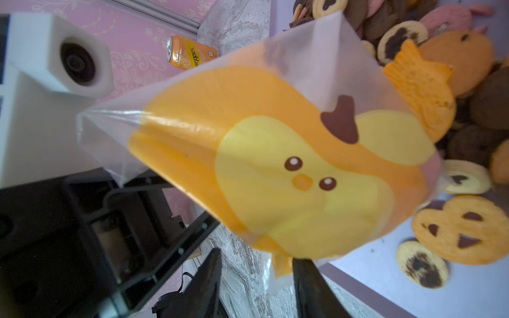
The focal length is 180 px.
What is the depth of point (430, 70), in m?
0.105
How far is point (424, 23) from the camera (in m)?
0.131
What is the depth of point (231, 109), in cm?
6.3
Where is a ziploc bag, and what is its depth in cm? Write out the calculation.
Position in the image: (283, 133)
Edge pixels: (223, 56), (302, 258)
Apparent size = √((302 - 223)² + (258 - 56)²) = 217 px
Physical size ≈ 8.6 cm
Depth = focal length × physical size / apparent size = 180 × 8.6 / 217 = 7.1 cm
